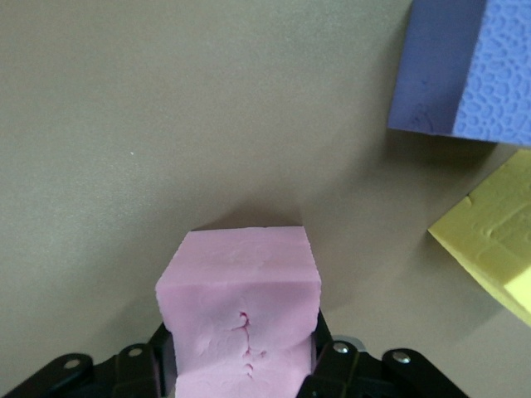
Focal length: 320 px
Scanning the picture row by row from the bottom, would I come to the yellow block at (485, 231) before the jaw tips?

no

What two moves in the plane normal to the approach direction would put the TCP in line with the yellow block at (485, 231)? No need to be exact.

4 inches right, 2 inches up

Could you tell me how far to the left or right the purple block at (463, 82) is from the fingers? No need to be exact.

3 inches right

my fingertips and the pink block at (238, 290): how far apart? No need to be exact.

2 inches

